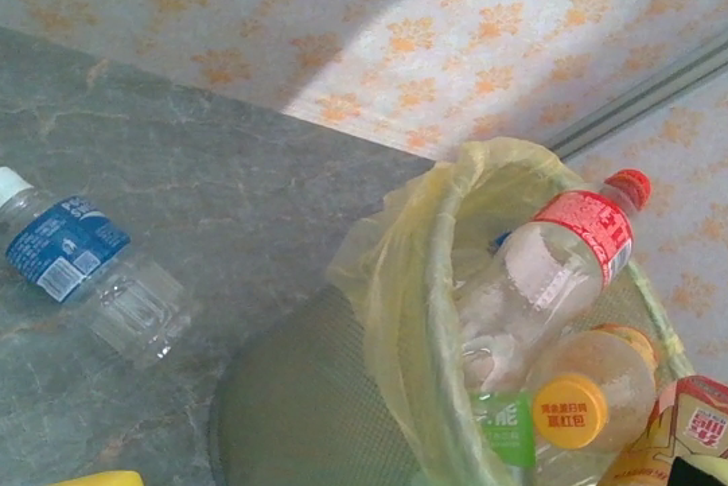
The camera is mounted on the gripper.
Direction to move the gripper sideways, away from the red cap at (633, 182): left.
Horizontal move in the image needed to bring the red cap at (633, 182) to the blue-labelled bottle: left.
